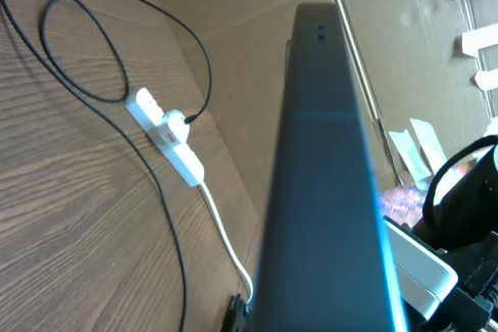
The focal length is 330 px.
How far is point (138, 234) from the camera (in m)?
0.463
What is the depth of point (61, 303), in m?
0.317
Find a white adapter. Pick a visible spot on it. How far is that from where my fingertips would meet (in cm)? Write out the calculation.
Where the fingertips would meet: at (291, 297), depth ≈ 9.5 cm
White adapter: at (163, 126), depth ≈ 57.0 cm
Ahead = object depth - fingertip depth = 57.0 - 9.5 = 47.5 cm
Right of the fingertips ≈ -22.5 cm
Down from the fingertips ≈ -12.5 cm
Total distance = √(ahead² + right² + down²) = √(47.5² + (-22.5)² + (-12.5)²) = 54.0 cm
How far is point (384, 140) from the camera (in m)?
0.972
